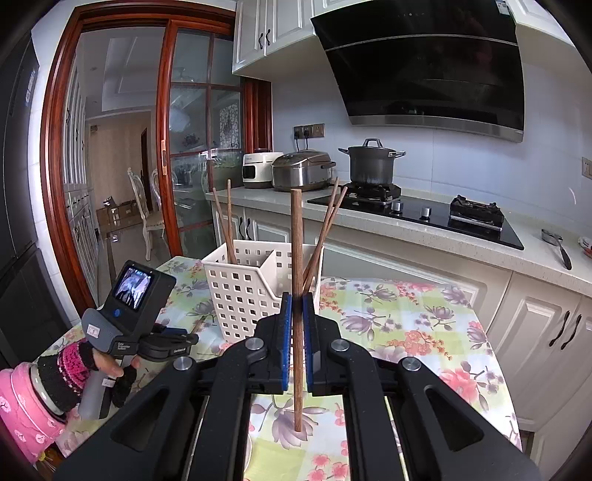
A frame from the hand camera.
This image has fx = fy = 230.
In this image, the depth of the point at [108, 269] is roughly 2.1 m.
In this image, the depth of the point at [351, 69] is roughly 0.8 m.
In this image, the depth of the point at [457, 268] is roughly 0.5 m.
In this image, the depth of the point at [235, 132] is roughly 1.5 m.
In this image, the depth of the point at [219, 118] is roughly 1.4 m.
